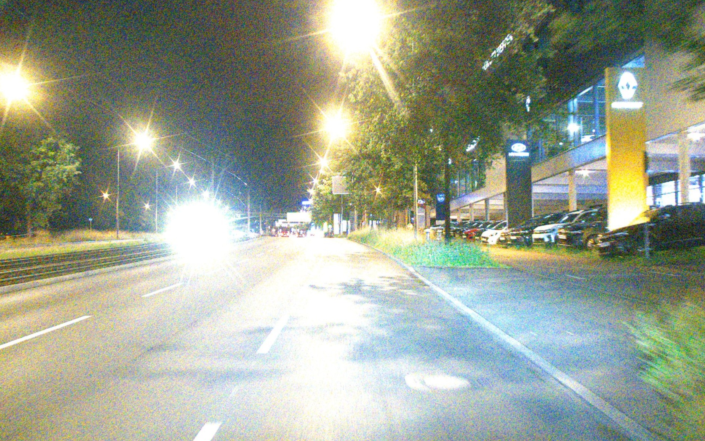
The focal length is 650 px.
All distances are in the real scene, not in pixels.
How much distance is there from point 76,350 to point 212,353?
5.55 feet

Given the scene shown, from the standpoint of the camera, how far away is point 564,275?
1635 centimetres

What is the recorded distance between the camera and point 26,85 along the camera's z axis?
58.5 m

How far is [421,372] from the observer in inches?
269

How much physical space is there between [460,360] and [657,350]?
6.86ft

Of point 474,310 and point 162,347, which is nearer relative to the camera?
point 162,347

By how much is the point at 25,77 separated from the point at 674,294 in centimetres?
5984

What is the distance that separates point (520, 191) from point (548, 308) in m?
28.5

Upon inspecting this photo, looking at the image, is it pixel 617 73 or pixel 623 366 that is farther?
pixel 617 73

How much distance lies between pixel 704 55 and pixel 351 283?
11.9 m

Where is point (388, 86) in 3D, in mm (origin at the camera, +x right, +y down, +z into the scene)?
(1337, -4782, 24366)

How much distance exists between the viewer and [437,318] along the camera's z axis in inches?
420

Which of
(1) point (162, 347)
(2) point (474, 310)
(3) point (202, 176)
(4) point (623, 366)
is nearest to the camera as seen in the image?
(4) point (623, 366)

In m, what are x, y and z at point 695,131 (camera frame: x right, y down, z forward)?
(14.54, -3.57, 27.25)

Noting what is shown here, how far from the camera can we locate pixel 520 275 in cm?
1714

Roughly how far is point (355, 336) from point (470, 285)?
7.05 m

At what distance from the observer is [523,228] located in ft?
103

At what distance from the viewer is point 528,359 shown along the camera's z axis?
7.43 meters

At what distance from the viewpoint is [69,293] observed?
1422 centimetres

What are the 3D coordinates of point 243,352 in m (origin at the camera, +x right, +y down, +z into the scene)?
(-1.33, 1.52, 7.90)

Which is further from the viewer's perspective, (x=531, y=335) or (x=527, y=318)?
(x=527, y=318)

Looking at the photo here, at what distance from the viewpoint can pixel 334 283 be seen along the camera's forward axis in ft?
56.4

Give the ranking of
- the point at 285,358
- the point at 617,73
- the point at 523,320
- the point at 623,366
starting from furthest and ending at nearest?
1. the point at 617,73
2. the point at 523,320
3. the point at 285,358
4. the point at 623,366
